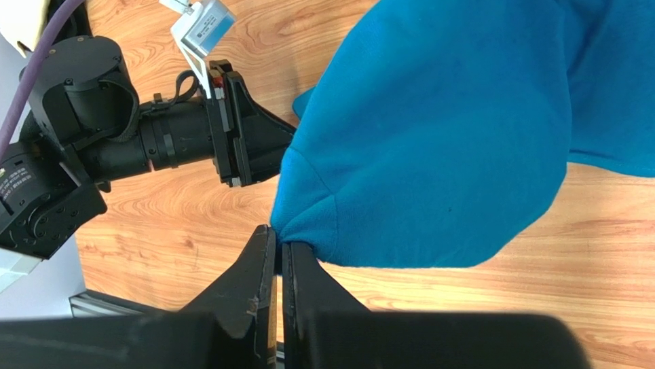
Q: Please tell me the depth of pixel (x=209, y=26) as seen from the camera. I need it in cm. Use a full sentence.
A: The camera sees pixel (x=209, y=26) at a depth of 32.6 centimeters.
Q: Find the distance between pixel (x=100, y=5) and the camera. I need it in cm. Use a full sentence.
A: Looking through the camera, pixel (x=100, y=5) is about 60.9 centimeters away.
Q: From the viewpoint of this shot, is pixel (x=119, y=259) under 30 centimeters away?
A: No.
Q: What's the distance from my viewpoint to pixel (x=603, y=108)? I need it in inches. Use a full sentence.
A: The camera sees pixel (x=603, y=108) at a depth of 11.8 inches.
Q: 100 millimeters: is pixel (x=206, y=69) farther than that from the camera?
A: Yes.
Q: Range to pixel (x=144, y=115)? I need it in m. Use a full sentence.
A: Pixel (x=144, y=115) sits 0.346 meters from the camera.
